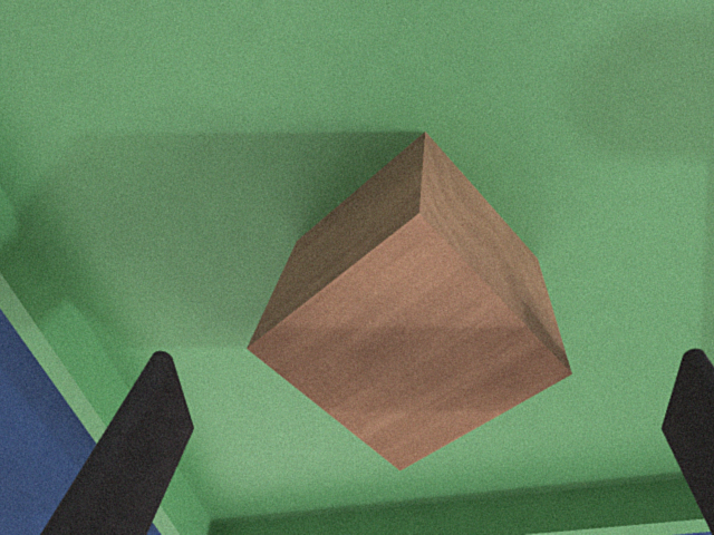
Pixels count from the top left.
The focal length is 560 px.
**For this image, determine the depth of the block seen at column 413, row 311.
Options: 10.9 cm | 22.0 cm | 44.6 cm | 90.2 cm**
10.9 cm

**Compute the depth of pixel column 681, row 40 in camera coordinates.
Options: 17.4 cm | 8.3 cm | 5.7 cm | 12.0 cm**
12.0 cm

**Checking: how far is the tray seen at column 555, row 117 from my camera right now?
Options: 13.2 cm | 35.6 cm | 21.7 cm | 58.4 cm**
13.2 cm

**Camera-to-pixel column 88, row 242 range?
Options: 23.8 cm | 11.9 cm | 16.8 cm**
16.8 cm

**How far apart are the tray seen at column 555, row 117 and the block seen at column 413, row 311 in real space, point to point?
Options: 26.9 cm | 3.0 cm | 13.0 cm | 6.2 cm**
6.2 cm

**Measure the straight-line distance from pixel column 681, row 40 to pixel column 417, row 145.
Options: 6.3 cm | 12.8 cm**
6.3 cm

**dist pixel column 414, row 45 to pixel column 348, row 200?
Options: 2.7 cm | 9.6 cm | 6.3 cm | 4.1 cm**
4.1 cm

